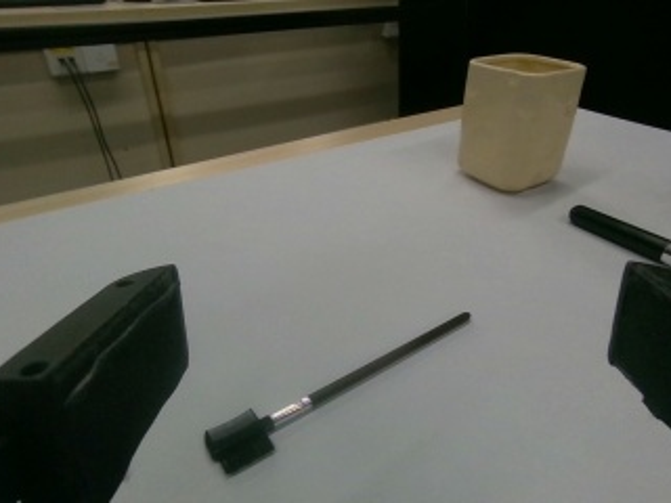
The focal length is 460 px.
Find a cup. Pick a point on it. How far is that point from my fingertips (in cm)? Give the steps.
Where the fingertips would meet: pixel (391, 282), depth ≈ 11.4 cm
Cup: pixel (523, 86), depth ≈ 36.8 cm
Forward = object depth - fingertip depth = 36.8 - 11.4 = 25.4 cm
Right of the fingertips ≈ 12.9 cm
Down from the fingertips ≈ -14.2 cm
Straight-line distance = √(forward² + right² + down²) = √(25.4² + 12.9² + (-14.2)²) = 31.8 cm
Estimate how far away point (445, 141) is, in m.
0.541
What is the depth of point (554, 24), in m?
1.025
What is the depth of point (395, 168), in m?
0.472
